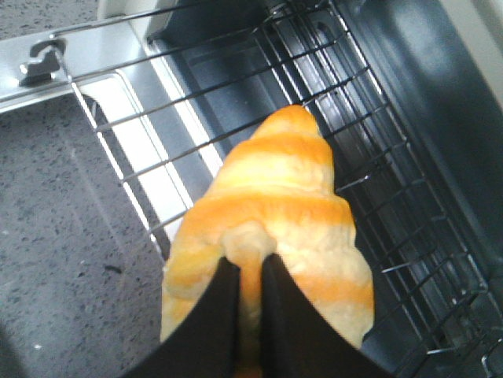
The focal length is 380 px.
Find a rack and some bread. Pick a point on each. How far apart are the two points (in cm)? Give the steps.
Rack: at (302, 55), depth ≈ 27.0 cm
Bread: at (269, 202), depth ≈ 11.8 cm
Gap in the image plane ≈ 9.9 cm
Depth gap = 27.0 - 11.8 = 15.2 cm
Distance = sqrt(gap in the image plane^2 + depth gap^2) = sqrt(9.9^2 + 15.2^2) = 18.1 cm
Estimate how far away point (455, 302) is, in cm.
28.0
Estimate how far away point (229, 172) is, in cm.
13.5
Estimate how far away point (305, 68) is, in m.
0.280
